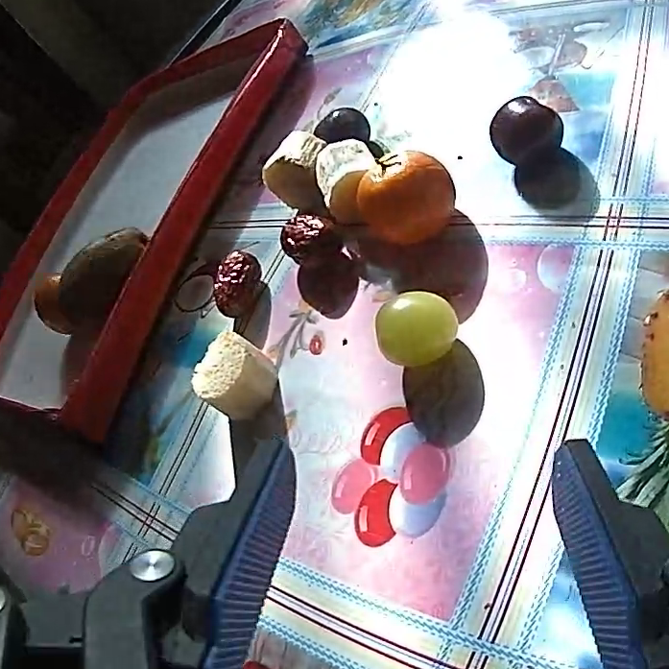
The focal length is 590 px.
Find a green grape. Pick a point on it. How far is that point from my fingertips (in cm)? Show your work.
Where the fingertips would meet: at (425, 469), depth ~ 12.9 cm
Green grape: at (417, 325), depth ~ 17.7 cm
Forward = object depth - fingertip depth = 17.7 - 12.9 = 4.8 cm
Right of the fingertips ~ -0.2 cm
Down from the fingertips ~ -3.1 cm
Straight-line distance = sqrt(forward**2 + right**2 + down**2) = sqrt(4.8**2 + (-0.2)**2 + (-3.1)**2) = 5.7 cm
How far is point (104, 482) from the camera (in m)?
0.23
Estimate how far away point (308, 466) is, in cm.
18.7
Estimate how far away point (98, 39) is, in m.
1.67
